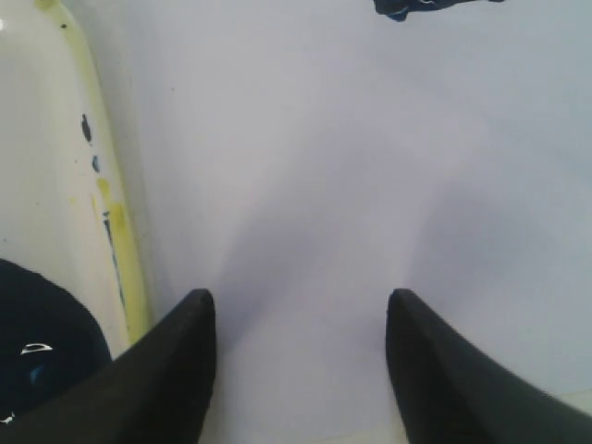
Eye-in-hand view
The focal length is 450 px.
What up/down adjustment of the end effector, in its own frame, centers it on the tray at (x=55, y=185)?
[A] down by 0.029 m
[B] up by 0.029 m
B
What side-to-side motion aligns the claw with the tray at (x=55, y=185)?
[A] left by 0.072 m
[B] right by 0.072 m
A
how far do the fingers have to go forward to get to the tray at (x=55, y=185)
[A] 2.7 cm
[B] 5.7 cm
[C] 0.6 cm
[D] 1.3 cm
A
